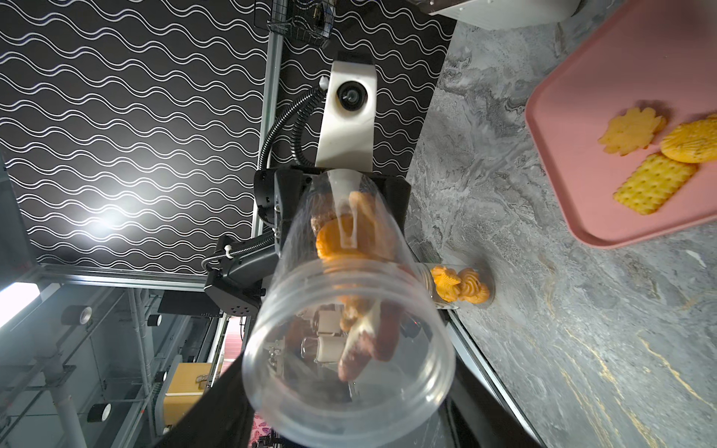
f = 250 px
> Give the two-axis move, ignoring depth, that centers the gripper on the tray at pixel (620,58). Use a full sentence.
In the wrist camera view, aligning the jaws with the tray at pixel (620,58) takes a move of 28.7 cm to the right and 11.1 cm up.
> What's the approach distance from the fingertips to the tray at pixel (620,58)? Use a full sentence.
In the gripper's forward direction, the gap from the tips to the tray at pixel (620,58) measures 24.7 cm.
